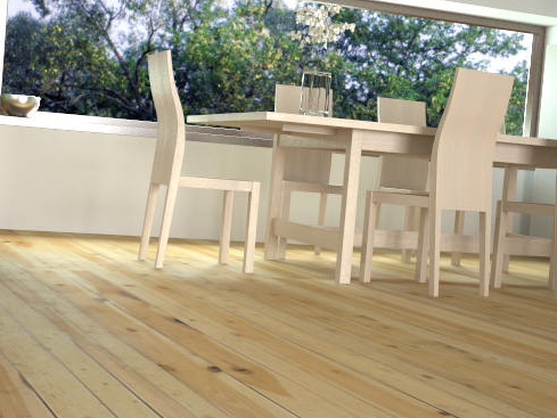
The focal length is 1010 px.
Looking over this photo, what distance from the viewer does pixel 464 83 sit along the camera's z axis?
14.9 feet

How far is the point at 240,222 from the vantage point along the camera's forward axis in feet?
22.1

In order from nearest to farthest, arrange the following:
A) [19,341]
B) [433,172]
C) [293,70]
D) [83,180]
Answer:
[19,341] < [433,172] < [83,180] < [293,70]

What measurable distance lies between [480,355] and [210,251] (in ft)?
9.47

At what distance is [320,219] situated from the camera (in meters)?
6.21

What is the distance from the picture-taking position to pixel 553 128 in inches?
291

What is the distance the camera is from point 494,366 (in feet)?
9.74

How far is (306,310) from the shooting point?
12.3 ft

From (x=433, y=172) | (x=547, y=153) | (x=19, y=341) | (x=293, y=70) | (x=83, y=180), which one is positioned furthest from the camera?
(x=293, y=70)

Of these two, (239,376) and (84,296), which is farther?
(84,296)

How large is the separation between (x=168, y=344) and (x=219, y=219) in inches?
153

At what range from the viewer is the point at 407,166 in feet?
21.6

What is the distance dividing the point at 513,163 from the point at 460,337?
223 cm

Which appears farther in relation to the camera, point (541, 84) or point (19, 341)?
point (541, 84)

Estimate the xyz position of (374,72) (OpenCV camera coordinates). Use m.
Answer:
(0.70, -1.02, 7.57)

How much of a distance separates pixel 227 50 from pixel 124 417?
5299 mm

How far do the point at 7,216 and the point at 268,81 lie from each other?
2175 millimetres

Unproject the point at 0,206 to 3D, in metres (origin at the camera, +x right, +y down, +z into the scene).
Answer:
(-1.70, -0.01, 6.06)

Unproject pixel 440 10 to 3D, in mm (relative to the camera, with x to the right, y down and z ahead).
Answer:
(1212, -1496, 7729)

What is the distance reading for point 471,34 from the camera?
791 cm

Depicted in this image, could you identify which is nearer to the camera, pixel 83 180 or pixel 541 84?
pixel 83 180

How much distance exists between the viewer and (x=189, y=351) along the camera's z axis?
2.74m

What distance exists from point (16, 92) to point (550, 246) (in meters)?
3.43
